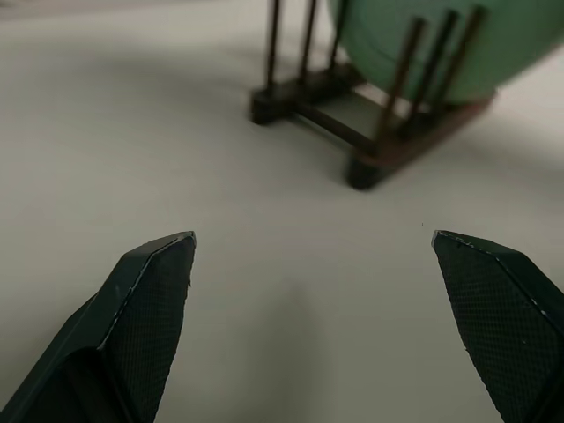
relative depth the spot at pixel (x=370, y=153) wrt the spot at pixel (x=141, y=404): 0.149 m
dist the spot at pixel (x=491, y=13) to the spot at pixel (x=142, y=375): 0.242 m
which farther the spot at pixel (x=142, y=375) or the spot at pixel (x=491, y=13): the spot at pixel (x=491, y=13)
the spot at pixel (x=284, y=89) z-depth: 0.264 m
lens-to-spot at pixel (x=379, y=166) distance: 0.212 m
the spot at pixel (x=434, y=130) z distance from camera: 0.255 m
